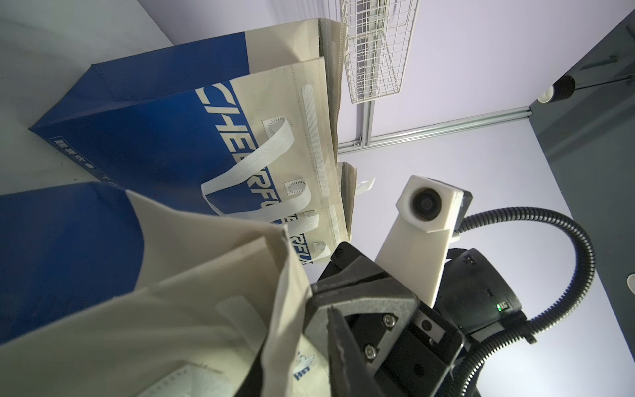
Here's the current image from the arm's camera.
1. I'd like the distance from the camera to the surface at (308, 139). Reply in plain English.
24.9 cm, roughly.
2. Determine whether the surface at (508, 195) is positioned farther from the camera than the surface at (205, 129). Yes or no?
yes
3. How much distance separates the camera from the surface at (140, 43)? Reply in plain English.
Close to 34.5 cm.
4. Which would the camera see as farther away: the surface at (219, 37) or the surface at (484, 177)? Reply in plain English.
The surface at (484, 177) lies farther out.
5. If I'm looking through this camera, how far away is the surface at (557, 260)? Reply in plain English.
66.7 cm or so.
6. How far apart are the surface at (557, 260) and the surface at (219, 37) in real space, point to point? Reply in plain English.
About 99.6 cm apart.
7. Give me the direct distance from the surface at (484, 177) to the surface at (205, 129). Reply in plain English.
I'd say 88.1 cm.
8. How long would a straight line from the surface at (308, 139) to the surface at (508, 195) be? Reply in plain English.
It's about 81.5 cm.
